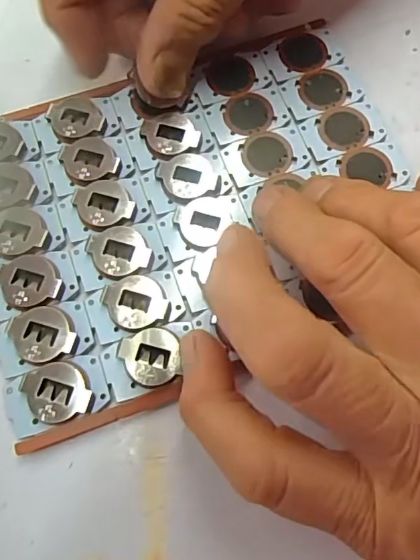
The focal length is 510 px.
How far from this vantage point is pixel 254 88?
0.616 feet

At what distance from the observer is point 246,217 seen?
17.1cm

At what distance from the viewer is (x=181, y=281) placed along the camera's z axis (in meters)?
0.166

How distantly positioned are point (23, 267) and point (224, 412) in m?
0.082

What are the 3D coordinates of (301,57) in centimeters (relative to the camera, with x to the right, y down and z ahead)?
(3.5, -8.6, 19.1)

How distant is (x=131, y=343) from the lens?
15.6cm

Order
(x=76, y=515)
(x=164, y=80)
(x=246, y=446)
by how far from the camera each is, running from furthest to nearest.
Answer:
(x=164, y=80) → (x=76, y=515) → (x=246, y=446)

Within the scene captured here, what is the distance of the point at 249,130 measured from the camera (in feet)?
0.597

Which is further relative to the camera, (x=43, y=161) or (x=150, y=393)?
(x=43, y=161)

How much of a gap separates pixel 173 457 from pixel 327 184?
0.097 m

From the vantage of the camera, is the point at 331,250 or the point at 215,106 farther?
the point at 215,106

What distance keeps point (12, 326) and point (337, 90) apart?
0.465 ft

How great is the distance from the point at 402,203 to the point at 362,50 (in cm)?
9.3

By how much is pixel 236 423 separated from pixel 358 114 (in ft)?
0.403

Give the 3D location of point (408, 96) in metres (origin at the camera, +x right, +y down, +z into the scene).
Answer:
(0.075, -0.070, 0.189)

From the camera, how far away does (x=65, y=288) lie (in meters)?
0.164

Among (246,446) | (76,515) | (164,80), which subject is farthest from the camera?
(164,80)

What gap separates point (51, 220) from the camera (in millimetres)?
171

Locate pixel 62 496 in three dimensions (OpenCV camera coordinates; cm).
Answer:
(-4.3, 6.2, 15.1)

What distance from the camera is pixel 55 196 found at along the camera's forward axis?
0.571ft

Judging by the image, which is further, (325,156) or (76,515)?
(325,156)

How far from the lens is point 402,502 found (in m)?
0.111

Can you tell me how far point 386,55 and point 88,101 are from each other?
0.116 m
